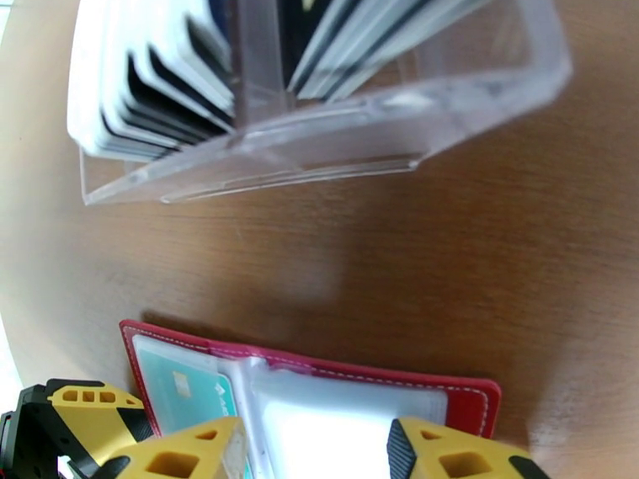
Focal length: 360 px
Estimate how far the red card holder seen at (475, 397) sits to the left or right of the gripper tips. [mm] right: 40
